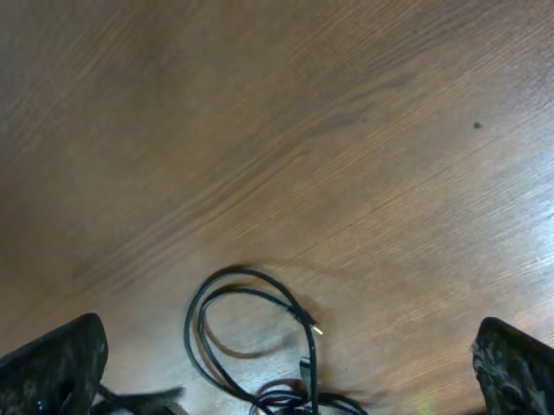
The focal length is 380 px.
what is distance between the surface at 84,243 and the surface at 135,104
(Unit: cm) ~17.0 centimetres
Which is farther from the spot the photo was taken from, the surface at 379,311 or the surface at 126,303? the surface at 126,303
Depth of the surface at 135,104 from the viewer? (Unit: cm) ~34.2 centimetres
